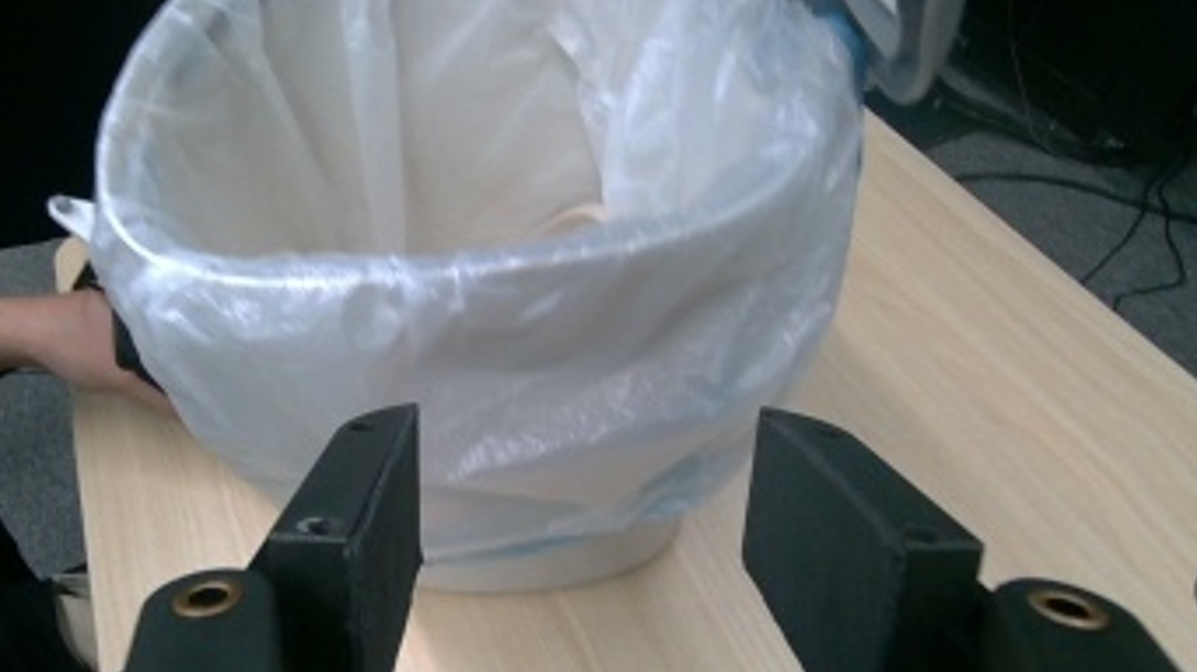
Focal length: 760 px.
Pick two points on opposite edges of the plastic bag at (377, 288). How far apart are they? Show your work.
Physical size ≈ 20.0 cm
Edges: (106, 288), (838, 288)
Apparent size = 838 - 106 = 732 px
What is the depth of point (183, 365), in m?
0.19
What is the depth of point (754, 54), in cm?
21.5
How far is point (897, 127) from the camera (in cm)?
159.1
